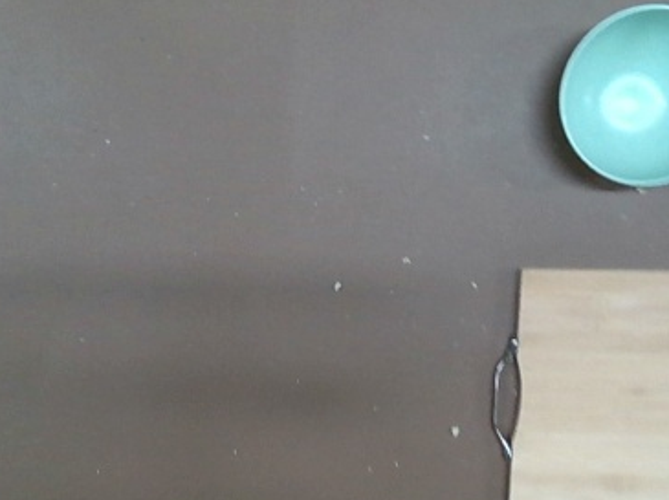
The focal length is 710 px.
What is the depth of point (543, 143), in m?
0.605
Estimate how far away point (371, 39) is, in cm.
60.5
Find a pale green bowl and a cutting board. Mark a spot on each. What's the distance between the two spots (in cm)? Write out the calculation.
Pale green bowl: at (649, 94), depth: about 57.9 cm
Cutting board: at (653, 411), depth: about 62.5 cm
Difference in the image plane: about 26.7 cm
Depth difference = 62.5 - 57.9 = 4.6 cm
Total distance = sqrt(difference in the image plane^2 + depth difference^2) = sqrt(26.7^2 + 4.6^2) = 27.1 cm
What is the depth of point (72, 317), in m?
0.682
